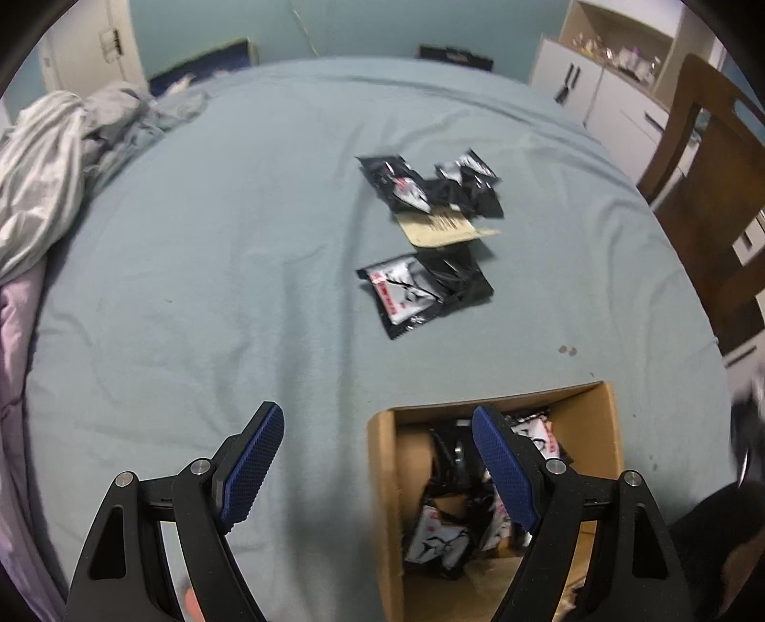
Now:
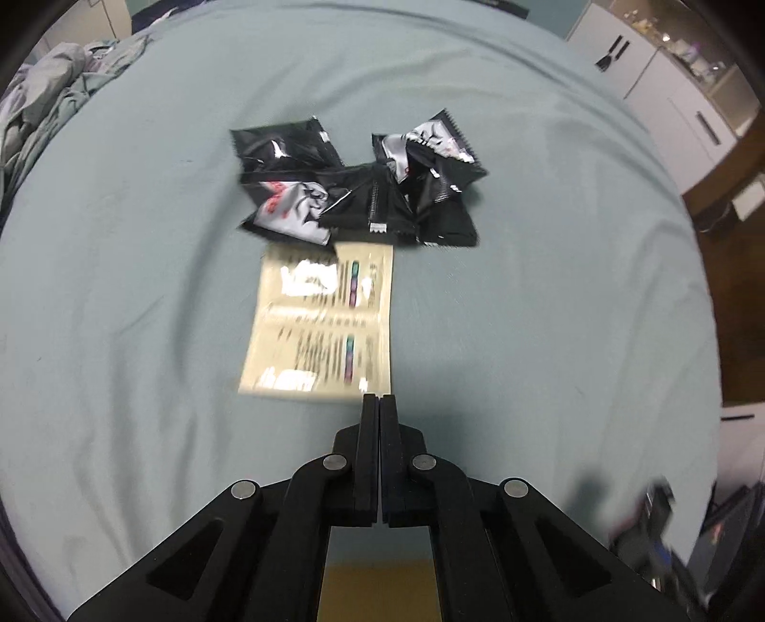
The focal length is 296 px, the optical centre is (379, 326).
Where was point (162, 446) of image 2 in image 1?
[337, 330]
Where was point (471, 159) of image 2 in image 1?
[491, 174]
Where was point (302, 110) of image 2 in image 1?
[388, 150]
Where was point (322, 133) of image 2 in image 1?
[405, 163]
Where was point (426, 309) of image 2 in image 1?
[488, 245]
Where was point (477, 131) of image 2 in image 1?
[488, 159]
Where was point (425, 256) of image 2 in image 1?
[479, 222]
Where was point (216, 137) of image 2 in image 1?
[333, 163]
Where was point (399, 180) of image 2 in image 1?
[460, 185]
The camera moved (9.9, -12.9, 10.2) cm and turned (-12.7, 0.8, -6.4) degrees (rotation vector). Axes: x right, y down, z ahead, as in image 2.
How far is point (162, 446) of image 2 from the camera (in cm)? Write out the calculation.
In image 1: (337, 330)
Lens distortion: too large to triangulate
Depth by eye ~ 13.6 cm
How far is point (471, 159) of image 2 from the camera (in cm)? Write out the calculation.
In image 1: (491, 174)
Lens distortion: too large to triangulate
Depth by eye ~ 17.0 cm
